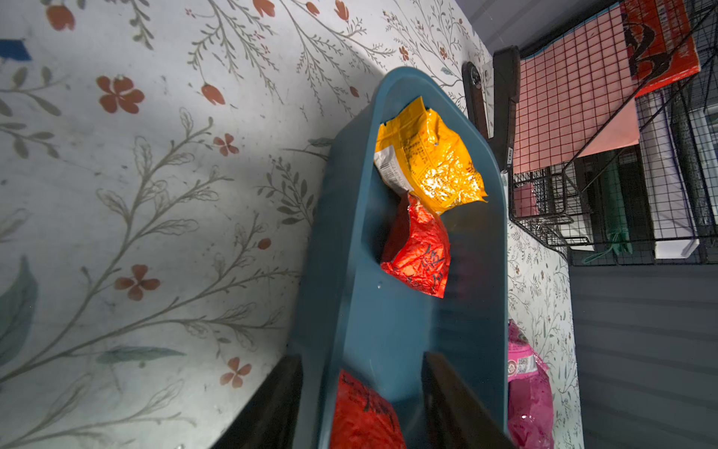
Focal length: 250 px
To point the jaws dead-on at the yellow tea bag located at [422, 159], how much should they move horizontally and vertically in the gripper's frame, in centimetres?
right 4.6, up 4.6
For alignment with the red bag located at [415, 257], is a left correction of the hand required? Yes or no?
no
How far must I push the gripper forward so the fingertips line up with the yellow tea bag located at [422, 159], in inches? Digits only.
4.6
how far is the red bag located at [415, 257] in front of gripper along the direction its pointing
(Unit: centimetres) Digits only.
8.7
